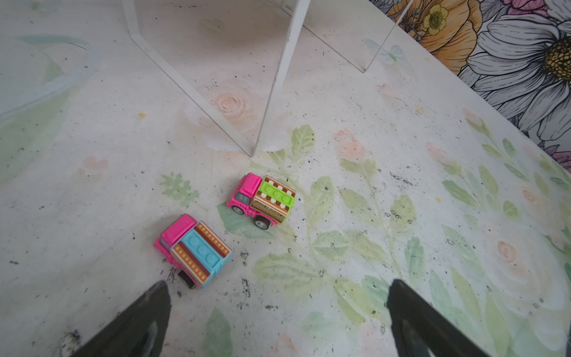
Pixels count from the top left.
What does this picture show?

Two small toy trucks with pink cabs sit on a worn, floral-patterned surface near a clear, pale-edged structure, with dark gripper tips at the bottom.

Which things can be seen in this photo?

Two toy trucks, a clear pale-edged structure, a floral surface, dark gripper tips

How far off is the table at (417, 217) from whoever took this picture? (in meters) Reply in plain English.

From the lens, the table at (417, 217) is about 0.259 meters away.

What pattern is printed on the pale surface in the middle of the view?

It has a faded print of green leaves and pinkish flowers.

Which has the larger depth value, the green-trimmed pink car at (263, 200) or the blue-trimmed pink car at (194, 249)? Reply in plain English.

Of the green-trimmed pink car at (263, 200) and the blue-trimmed pink car at (194, 249), the one with the larger depth is the green-trimmed pink car.

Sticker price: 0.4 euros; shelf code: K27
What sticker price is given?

The sticker price is 0.4 euros.

